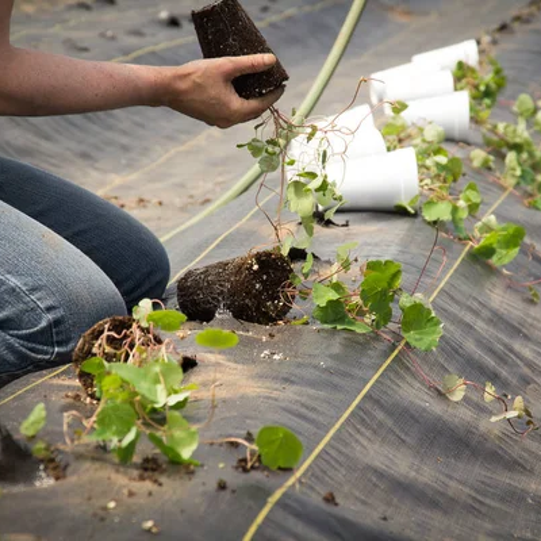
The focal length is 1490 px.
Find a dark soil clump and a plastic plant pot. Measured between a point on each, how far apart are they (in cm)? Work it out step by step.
Dark soil clump: at (238, 288), depth ~ 166.7 cm
Plastic plant pot: at (337, 141), depth ~ 208.7 cm
Difference across the image ~ 24.0 cm
Depth difference = 208.7 - 166.7 = 42.0 cm
Straight-line distance = sqrt(difference across the image**2 + depth difference**2) = sqrt(24.0**2 + 42.0**2) = 48.4 cm
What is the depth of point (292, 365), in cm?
156.7
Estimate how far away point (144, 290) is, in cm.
179.4
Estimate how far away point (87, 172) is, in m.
2.653
